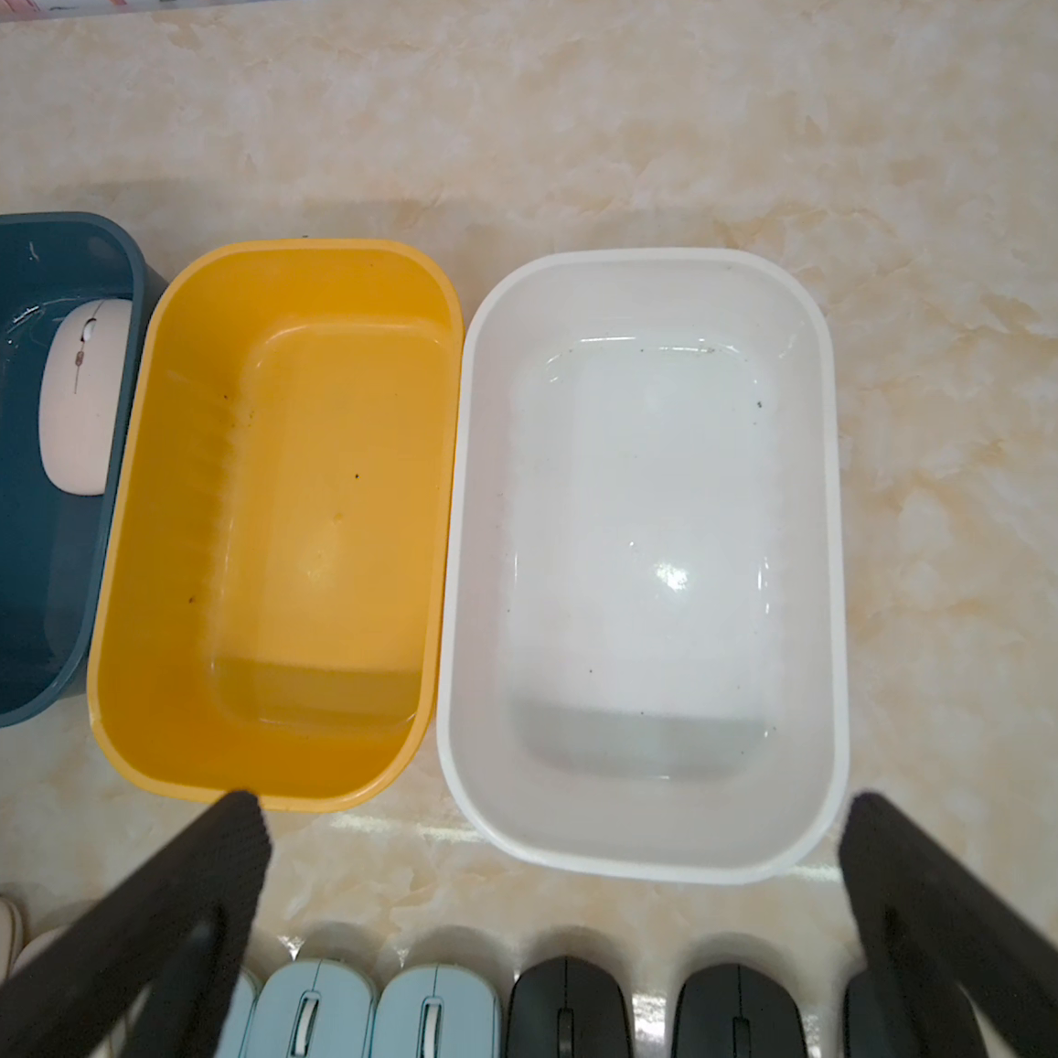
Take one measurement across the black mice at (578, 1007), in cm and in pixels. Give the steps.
Real span ≈ 5.1 cm
Edge pixels: (510, 1007), (625, 1007)
Span in the image = 625 − 510 = 115 px
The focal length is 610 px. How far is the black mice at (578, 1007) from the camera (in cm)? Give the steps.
Depth = focal length × real span ÷ span in the image = 610 × 5.1 ÷ 115 = 27.1 cm
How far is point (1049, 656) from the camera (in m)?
0.29
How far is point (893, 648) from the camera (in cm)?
29.9
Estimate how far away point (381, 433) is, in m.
0.35
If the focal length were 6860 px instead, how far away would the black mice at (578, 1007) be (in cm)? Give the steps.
Depth = focal length × real span ÷ span in the image = 6860 × 5.1 ÷ 115 = 304.2 cm
